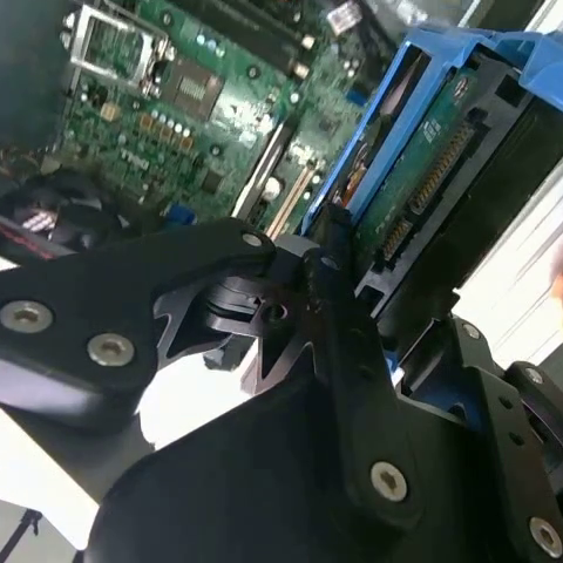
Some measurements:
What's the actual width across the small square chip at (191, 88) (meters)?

0.040 m

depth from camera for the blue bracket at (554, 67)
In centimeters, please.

9.3 cm

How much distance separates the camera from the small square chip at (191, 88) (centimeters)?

38.4 cm

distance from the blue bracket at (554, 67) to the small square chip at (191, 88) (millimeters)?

356 mm

